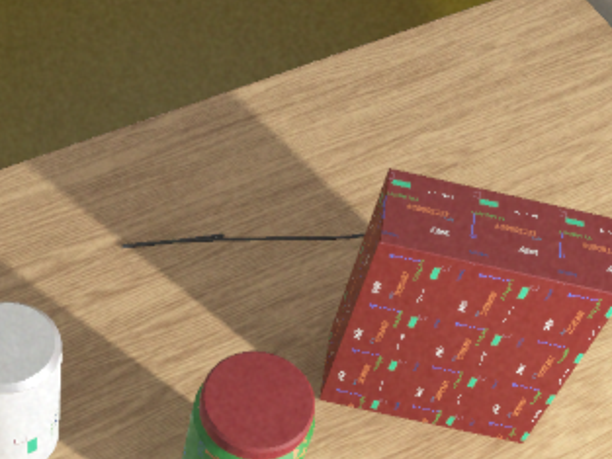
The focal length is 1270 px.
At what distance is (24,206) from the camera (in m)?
0.986

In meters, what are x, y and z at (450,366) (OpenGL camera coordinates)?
(0.099, -0.094, -0.868)

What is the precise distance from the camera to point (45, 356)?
0.773 m

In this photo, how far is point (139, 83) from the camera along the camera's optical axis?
2050 mm

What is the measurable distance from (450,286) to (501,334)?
0.061m

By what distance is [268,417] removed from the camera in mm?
760

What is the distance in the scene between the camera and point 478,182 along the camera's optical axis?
1083 millimetres

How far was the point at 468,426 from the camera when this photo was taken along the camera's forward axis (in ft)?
3.045

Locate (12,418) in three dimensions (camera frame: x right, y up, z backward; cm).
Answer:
(-18.3, -11.8, -78.5)

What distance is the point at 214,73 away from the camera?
2.092 m

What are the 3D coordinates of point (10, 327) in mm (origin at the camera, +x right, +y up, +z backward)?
(-183, -60, -781)

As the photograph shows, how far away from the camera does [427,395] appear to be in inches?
35.51

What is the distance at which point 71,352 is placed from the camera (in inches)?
36.08
